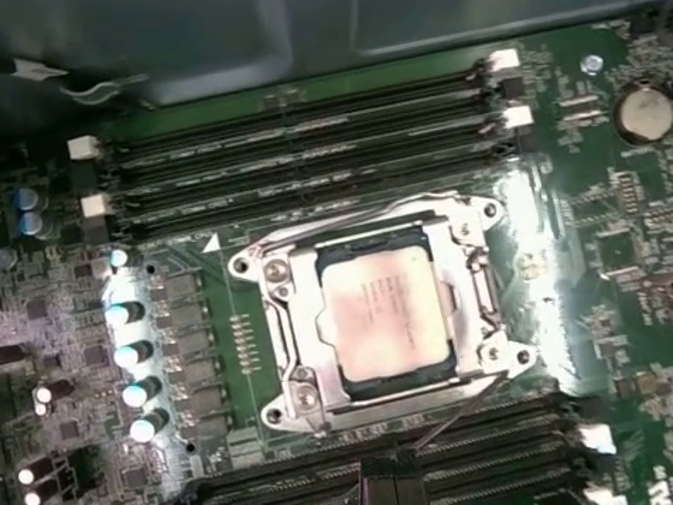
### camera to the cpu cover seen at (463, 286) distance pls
roughly 20.1 cm

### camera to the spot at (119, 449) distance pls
roughly 20.2 cm

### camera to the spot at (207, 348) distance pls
roughly 19.9 cm

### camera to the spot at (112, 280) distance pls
roughly 20.5 cm

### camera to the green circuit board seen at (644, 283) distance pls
roughly 20.9 cm

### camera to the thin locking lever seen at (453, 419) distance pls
roughly 20.3 cm

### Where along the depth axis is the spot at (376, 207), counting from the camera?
roughly 20.6 cm

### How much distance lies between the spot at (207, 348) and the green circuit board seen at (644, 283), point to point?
roughly 16.5 cm

